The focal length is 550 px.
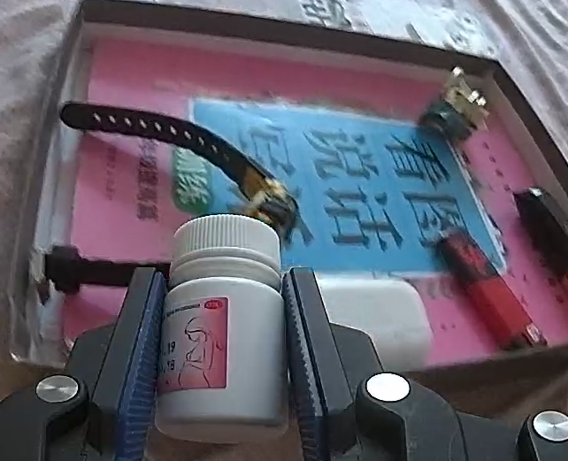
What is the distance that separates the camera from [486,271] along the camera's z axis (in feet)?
0.884

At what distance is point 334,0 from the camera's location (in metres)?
0.435

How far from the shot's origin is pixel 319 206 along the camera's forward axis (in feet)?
0.911

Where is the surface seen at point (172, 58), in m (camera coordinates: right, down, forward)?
(-0.067, -0.103, 0.314)

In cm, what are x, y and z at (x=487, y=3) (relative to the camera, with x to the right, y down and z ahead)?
(22.6, -23.4, 52.4)

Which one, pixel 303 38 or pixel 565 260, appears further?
pixel 303 38

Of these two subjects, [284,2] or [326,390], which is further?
[284,2]

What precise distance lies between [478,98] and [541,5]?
1.199 feet

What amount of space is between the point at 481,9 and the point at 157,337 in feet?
1.771

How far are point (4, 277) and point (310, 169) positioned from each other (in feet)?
0.540

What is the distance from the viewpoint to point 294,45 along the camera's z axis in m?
0.341

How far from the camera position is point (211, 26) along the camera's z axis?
31.9cm

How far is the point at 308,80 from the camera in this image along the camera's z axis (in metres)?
0.343

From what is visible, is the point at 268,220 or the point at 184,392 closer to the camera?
the point at 184,392

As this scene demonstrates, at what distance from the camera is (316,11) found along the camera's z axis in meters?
0.414

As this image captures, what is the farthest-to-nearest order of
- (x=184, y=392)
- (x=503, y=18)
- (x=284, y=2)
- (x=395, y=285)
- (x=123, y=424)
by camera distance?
(x=503, y=18)
(x=284, y=2)
(x=395, y=285)
(x=184, y=392)
(x=123, y=424)

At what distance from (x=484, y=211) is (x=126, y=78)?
225mm

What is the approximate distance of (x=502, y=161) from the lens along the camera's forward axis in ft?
1.158

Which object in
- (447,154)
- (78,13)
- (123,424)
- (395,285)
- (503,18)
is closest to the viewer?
(123,424)

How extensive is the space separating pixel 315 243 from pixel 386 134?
0.347 feet

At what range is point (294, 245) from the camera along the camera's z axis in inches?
10.16

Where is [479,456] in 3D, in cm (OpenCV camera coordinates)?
(2.9, 3.4, 7.3)
